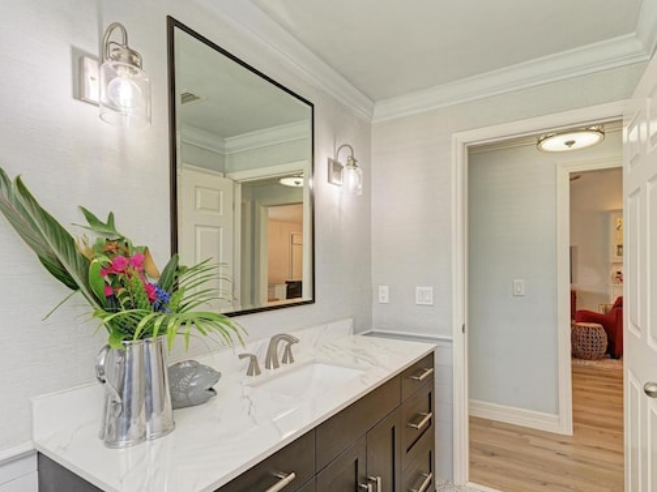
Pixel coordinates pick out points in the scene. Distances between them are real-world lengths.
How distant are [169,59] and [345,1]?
2.42 ft

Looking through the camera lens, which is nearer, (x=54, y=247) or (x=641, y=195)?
(x=54, y=247)

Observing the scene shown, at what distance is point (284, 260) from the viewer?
5.97 ft

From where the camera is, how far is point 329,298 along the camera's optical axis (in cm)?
209

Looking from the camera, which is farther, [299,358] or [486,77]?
[486,77]

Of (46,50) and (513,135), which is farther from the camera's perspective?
(513,135)

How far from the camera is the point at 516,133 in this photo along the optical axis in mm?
2034

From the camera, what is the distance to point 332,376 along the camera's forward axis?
166 cm

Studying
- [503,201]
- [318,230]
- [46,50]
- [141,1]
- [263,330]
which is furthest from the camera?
[503,201]

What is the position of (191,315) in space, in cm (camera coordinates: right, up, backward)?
(-35, -18, -98)

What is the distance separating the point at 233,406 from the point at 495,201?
2711 mm

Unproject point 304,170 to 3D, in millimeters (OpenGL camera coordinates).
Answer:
(-114, 388, -1955)

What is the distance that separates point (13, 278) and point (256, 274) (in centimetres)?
83

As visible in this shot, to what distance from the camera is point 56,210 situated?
1.06 metres

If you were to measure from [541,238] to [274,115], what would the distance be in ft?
7.36

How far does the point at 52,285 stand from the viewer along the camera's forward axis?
1.05m

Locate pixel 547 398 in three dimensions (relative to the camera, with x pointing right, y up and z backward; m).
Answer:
(1.68, -1.17, -2.72)

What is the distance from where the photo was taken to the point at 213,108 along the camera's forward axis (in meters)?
1.52

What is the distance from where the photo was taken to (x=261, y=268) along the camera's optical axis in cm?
170

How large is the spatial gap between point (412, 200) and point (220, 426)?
1.75m

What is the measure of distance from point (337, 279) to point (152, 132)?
122 cm

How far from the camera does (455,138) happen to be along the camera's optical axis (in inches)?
87.0

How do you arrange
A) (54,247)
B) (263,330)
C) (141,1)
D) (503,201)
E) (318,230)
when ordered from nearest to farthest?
(54,247)
(141,1)
(263,330)
(318,230)
(503,201)
